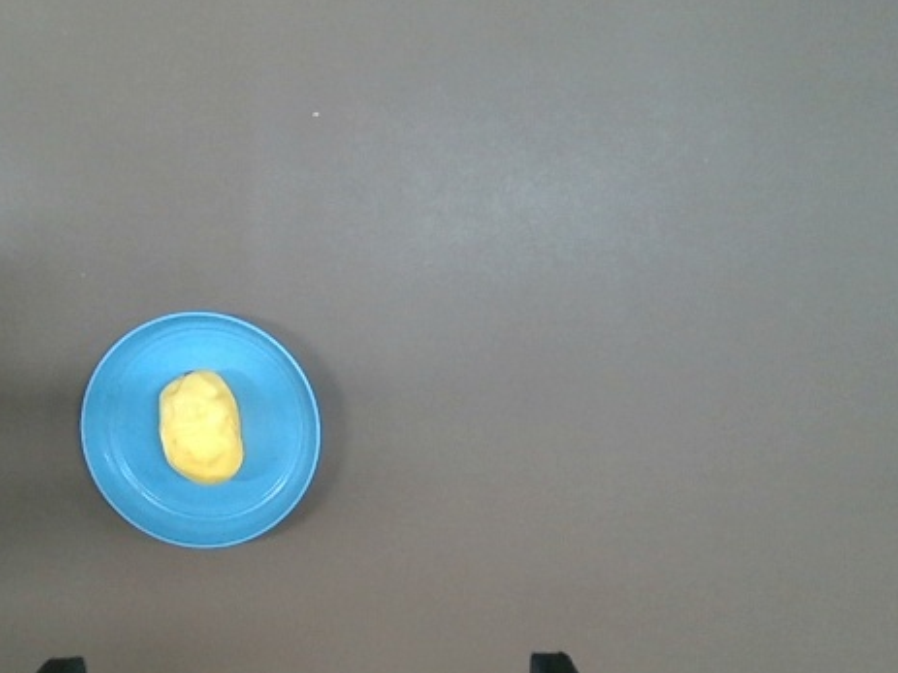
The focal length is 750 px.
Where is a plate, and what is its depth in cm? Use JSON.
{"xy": [185, 512], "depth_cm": 63.7}
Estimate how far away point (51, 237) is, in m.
0.615
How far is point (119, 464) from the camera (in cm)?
62.9
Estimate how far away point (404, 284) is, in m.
0.614
